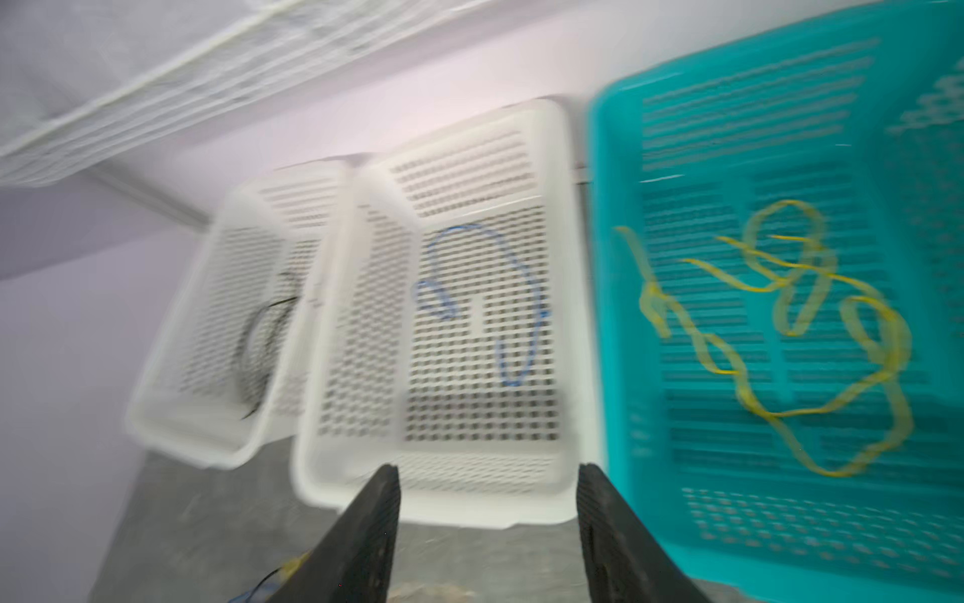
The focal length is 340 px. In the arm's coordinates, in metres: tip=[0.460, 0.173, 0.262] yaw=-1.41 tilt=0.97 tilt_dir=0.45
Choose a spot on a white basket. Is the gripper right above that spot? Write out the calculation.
White basket: at (409, 398)
Where the gripper would land: (591, 467)
Offset right in the picture ≈ -0.194 m
Offset up in the picture ≈ 0.068 m
Picture right, in the arm's axes = (cos(yaw), sin(yaw)) = (cos(-1.41), sin(-1.41)) = (0.160, -0.987)
Picture up, in the arm's axes = (-sin(yaw), cos(yaw)) = (0.987, 0.160)
Move = offset right × picture right + offset up × picture up = -0.194 × (0.160, -0.987) + 0.068 × (0.987, 0.160) = (0.036, 0.202) m
Target = tip + move = (0.460, 0.173) + (0.036, 0.202) = (0.496, 0.375) m
Distance to move = √(0.036² + 0.202²) = 0.205 m
Lined up (within 0.02 m)? 0.205 ≥ 0.02, so no
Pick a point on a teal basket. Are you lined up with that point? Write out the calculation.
Teal basket: at (818, 114)
Where the gripper would land: (591, 467)
Offset right in the picture ≈ 0.237 m
Offset up in the picture ≈ 0.262 m
Picture right, in the arm's axes = (cos(yaw), sin(yaw)) = (cos(-1.41), sin(-1.41)) = (0.160, -0.987)
Picture up, in the arm's axes = (-sin(yaw), cos(yaw)) = (0.987, 0.160)
Move = offset right × picture right + offset up × picture up = 0.237 × (0.160, -0.987) + 0.262 × (0.987, 0.160) = (0.297, -0.192) m
Target = tip + move = (0.460, 0.173) + (0.297, -0.192) = (0.757, -0.019) m
Distance to move = √(0.297² + (-0.192)²) = 0.354 m
Lined up (within 0.02 m)? 0.354 ≥ 0.02, so no
